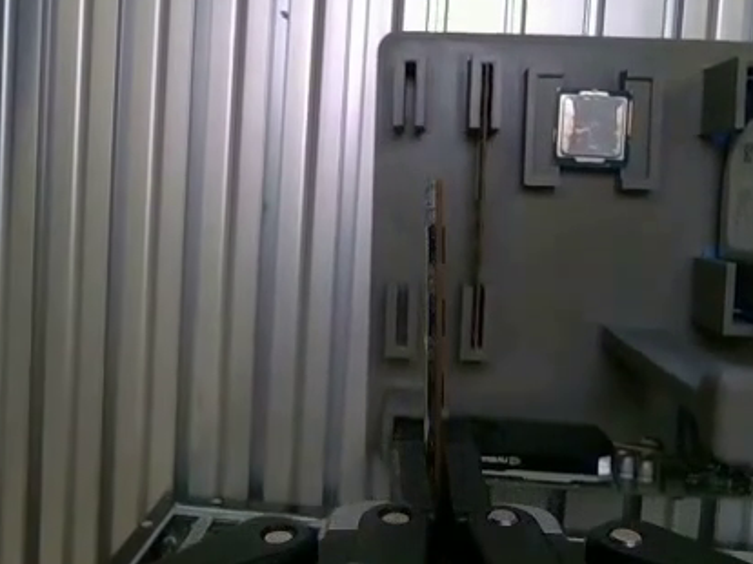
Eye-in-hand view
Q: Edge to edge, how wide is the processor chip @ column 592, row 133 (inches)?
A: My estimate is 1.3 inches.
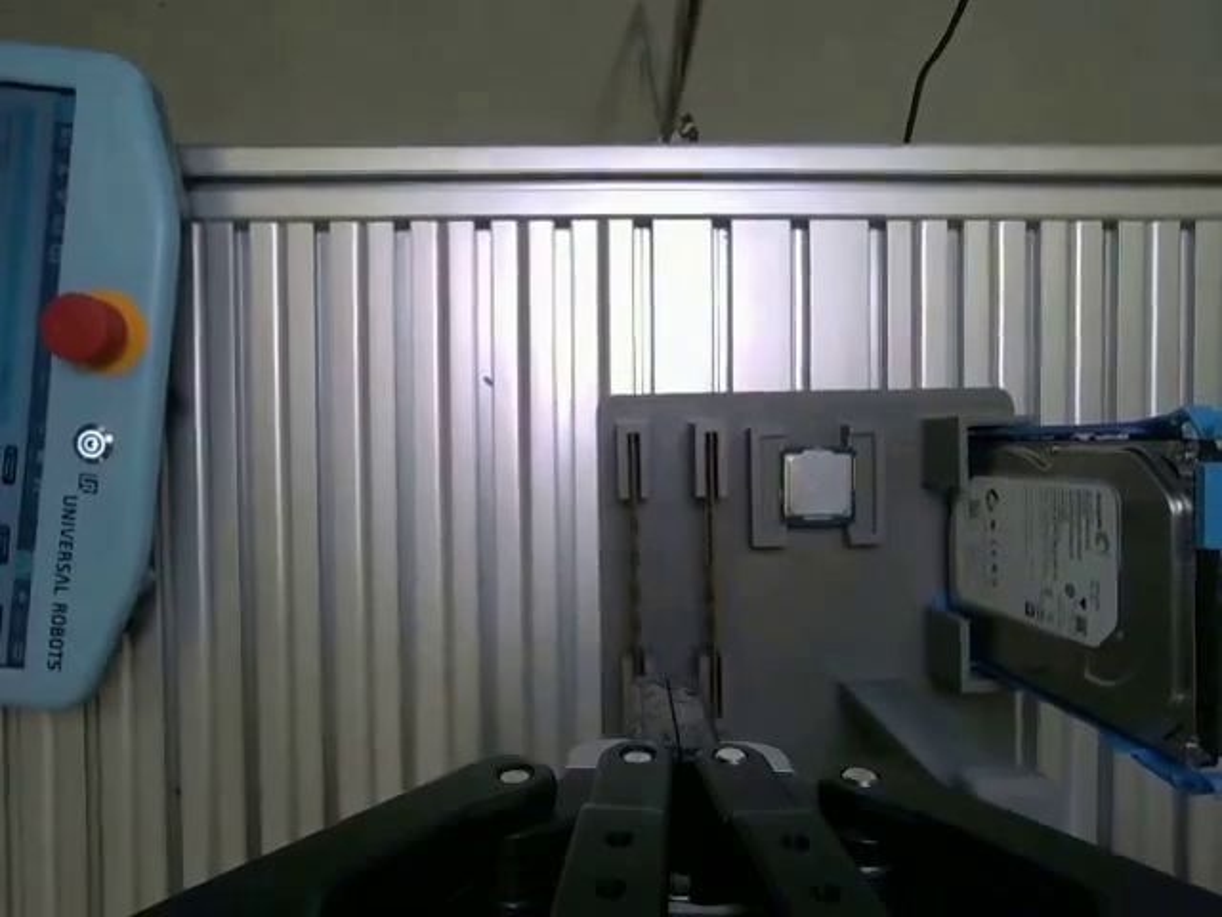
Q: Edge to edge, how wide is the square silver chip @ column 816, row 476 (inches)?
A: My estimate is 1.3 inches.
